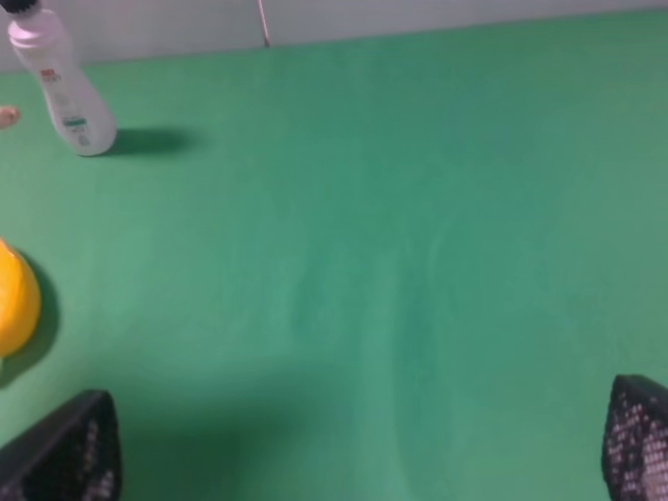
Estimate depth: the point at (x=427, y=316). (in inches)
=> About 16.9 in.
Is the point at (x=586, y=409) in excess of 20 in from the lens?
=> No.
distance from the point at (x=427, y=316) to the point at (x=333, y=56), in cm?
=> About 34.5 cm.
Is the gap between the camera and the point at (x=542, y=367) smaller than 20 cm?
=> No.
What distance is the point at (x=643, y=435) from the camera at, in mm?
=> About 108 mm.
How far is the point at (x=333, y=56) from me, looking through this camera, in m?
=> About 0.660 m.
